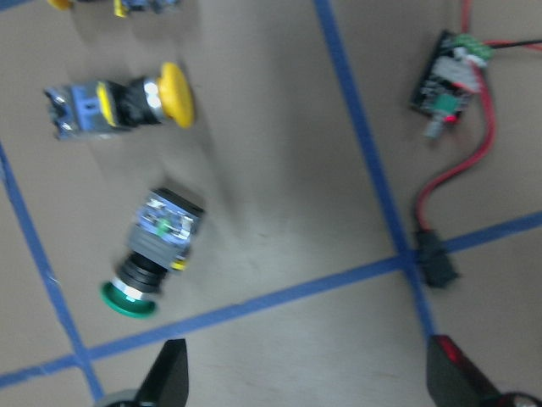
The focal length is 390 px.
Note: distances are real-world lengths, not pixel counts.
distance between the spot at pixel (169,347) and the spot at pixel (434,385): 3.8 inches.
depth reading for the spot at pixel (434,385): 5.6 inches.
straight-line distance the spot at pixel (347,332) to the spot at pixel (368,16): 8.6 inches.
the spot at pixel (363,255) depth (from camera): 11.0 inches.
the spot at pixel (130,58) depth from viewpoint: 10.4 inches.
the spot at pixel (41,271) distance from the spot at pixel (130,58): 6.6 inches.
